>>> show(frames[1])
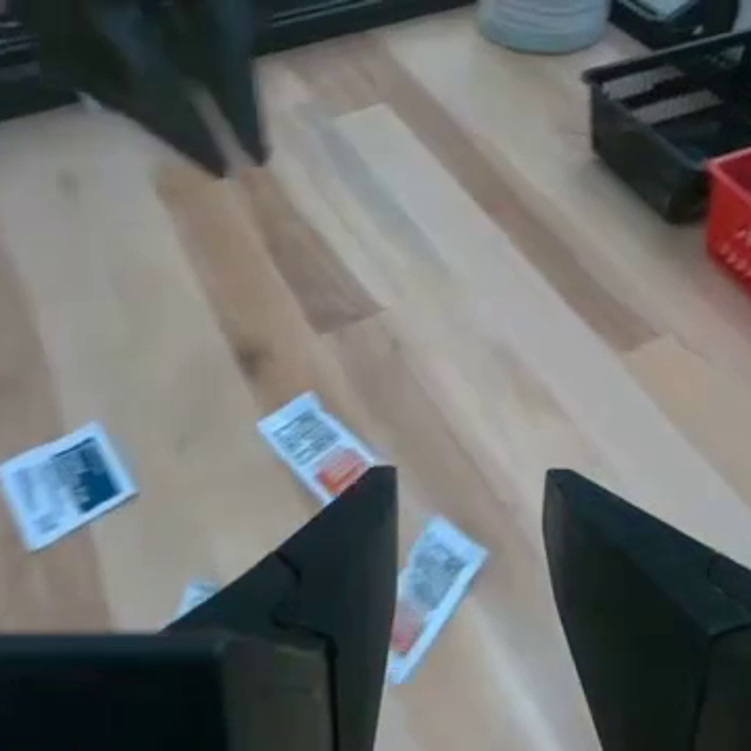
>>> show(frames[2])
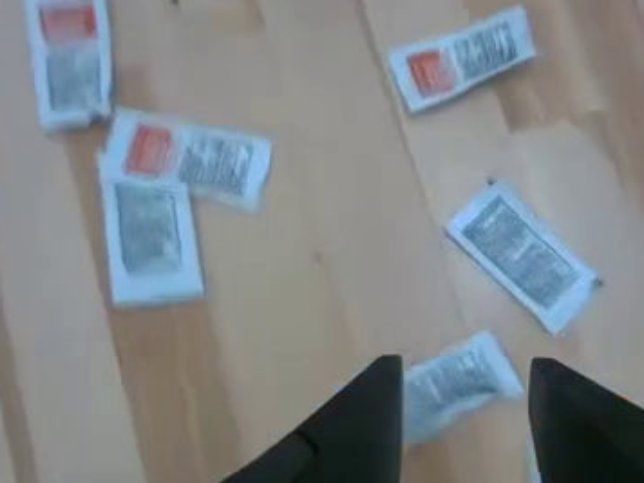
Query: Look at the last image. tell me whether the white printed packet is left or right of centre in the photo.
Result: right
